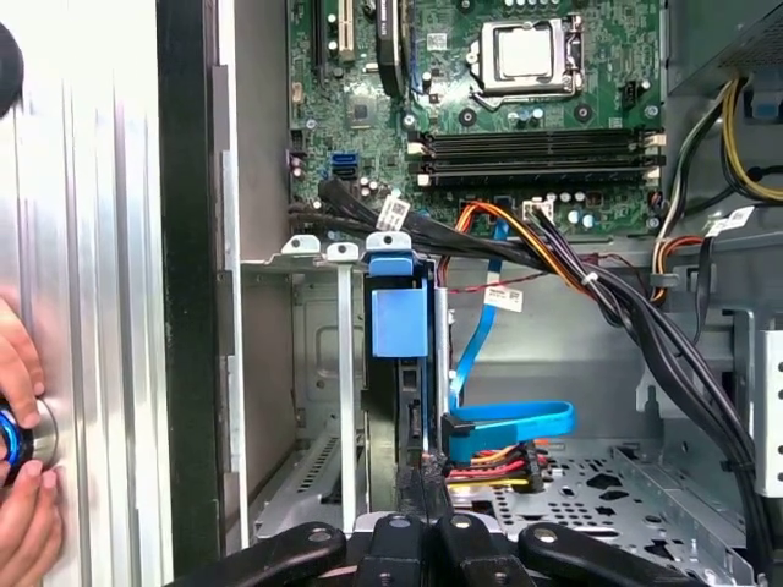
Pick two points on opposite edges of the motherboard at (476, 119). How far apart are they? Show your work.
Real size ~ 24.3 cm
Edges: (290, 119), (661, 119)
Size in the image = 661 - 290 = 371 px
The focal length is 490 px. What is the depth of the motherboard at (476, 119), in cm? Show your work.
Distance = focal length * real size / size in the image = 490 * 24.3 / 371 = 32.1 cm
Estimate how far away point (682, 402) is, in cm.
21.3
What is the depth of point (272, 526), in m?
0.204
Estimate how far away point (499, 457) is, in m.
0.192
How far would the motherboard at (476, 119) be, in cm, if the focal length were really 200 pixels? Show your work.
Distance = focal length * real size / size in the image = 200 * 24.3 / 371 = 13.1 cm
